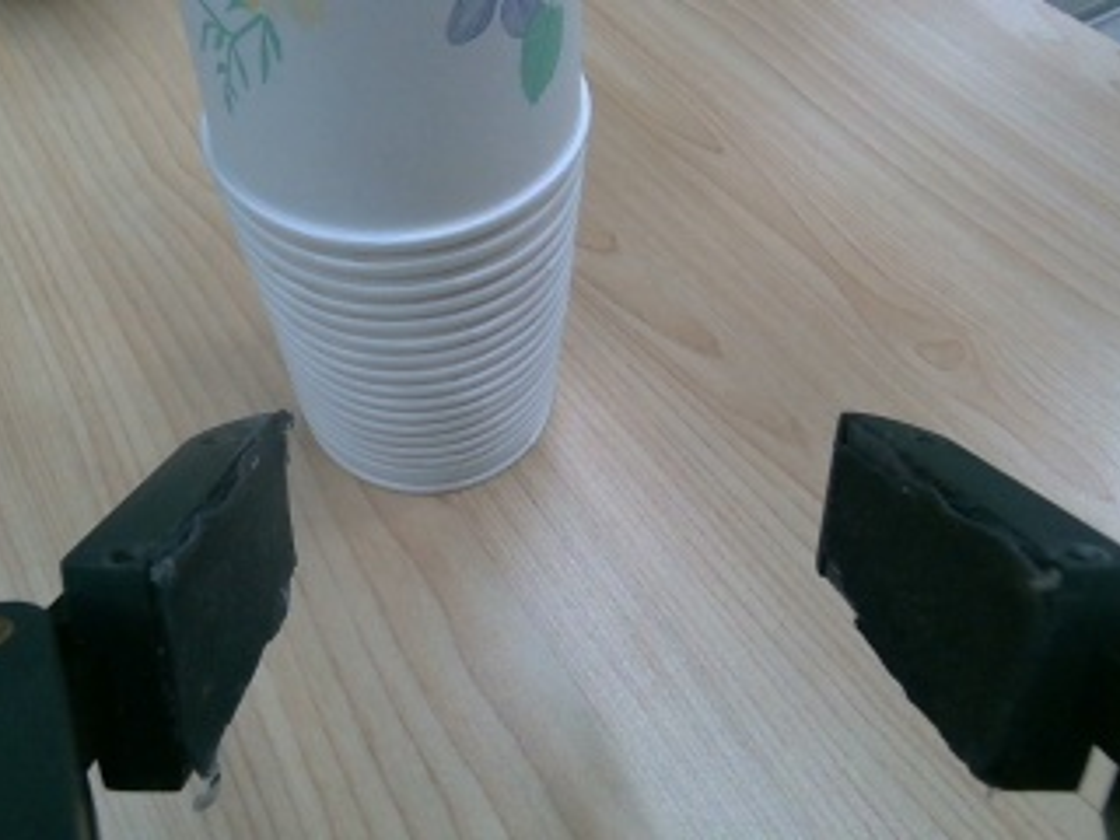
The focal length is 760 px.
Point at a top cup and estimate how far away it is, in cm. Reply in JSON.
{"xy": [390, 106], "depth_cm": 10.8}
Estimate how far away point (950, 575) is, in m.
0.076
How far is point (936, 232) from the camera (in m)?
0.258
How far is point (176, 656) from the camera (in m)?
0.066
